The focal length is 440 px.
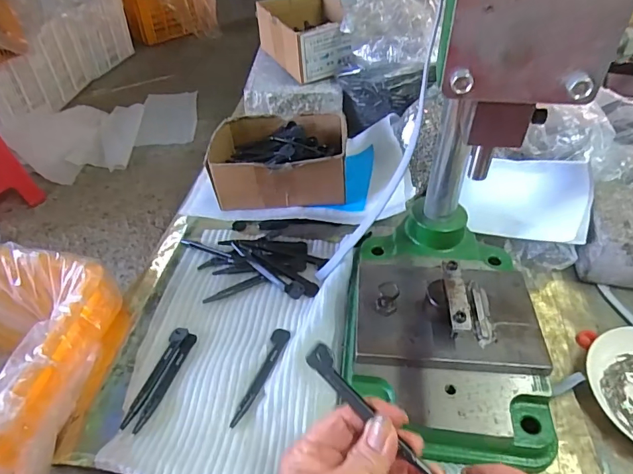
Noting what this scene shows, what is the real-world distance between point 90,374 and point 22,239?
1016 mm

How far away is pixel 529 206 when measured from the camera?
0.47 meters

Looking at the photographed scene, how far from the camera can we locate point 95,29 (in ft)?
5.71

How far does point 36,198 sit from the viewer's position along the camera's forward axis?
51.45 inches

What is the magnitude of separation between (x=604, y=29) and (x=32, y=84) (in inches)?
67.46

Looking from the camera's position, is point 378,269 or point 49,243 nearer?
point 378,269

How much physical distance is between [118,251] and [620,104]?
1151mm

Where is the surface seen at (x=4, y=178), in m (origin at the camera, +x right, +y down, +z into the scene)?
(-0.862, -0.162, 1.213)

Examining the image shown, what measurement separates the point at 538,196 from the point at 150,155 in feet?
4.28

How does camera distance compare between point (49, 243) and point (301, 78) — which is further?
point (49, 243)

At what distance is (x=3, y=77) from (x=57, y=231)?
0.53 metres

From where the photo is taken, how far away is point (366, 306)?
37.6cm

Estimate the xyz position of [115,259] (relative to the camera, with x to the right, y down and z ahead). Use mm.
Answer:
(-547, 61, 1197)

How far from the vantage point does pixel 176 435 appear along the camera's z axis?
0.34 m

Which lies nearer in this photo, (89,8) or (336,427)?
(336,427)

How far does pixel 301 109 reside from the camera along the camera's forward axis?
24.11 inches

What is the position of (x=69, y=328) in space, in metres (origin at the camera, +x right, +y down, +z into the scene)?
(-0.219, 0.081, 0.390)

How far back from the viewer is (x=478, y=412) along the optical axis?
0.32 m

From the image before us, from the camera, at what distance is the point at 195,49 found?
6.891 ft

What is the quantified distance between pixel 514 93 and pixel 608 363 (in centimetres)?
29.2

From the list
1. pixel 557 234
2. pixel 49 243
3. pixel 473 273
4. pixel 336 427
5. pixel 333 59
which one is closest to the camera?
pixel 336 427

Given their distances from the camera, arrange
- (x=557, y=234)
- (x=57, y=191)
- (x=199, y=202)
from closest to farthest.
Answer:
(x=557, y=234) < (x=199, y=202) < (x=57, y=191)

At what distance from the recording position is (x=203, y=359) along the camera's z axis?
0.40 meters
